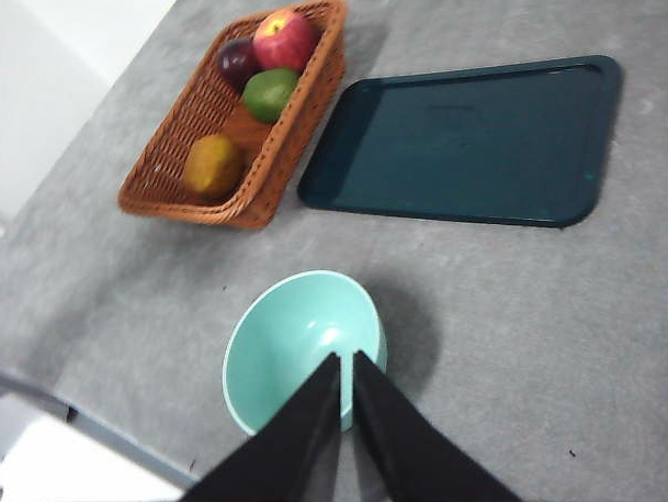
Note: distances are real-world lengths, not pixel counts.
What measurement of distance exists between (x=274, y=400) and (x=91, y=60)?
139.9cm

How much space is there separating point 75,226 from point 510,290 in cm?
57.2

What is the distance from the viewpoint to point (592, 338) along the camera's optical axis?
303mm

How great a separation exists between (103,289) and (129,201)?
0.116 m

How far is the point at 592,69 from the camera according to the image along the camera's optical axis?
1.309 feet

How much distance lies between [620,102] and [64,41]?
4.818ft

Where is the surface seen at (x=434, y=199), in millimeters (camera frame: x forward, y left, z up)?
(409, -84, 43)

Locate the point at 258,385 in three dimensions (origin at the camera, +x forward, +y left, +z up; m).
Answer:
(0.365, 0.055, -0.098)

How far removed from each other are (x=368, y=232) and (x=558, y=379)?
0.632 ft

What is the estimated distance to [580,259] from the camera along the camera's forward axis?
330 millimetres

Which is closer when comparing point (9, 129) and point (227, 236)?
point (227, 236)

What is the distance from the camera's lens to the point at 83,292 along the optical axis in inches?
22.78

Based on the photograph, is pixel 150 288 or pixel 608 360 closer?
pixel 608 360

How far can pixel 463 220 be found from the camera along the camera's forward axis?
38.7 centimetres

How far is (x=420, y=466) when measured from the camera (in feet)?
0.242

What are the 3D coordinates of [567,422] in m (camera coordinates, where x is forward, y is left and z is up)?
(0.286, -0.136, -0.099)

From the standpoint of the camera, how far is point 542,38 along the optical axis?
0.448 meters

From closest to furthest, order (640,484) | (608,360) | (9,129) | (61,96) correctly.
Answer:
(640,484)
(608,360)
(9,129)
(61,96)

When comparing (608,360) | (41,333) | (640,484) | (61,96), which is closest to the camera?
(640,484)

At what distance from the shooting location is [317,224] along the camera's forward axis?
46.3cm

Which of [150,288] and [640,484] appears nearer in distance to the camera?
[640,484]

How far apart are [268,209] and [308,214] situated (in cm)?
4.2

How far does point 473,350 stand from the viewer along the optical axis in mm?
333
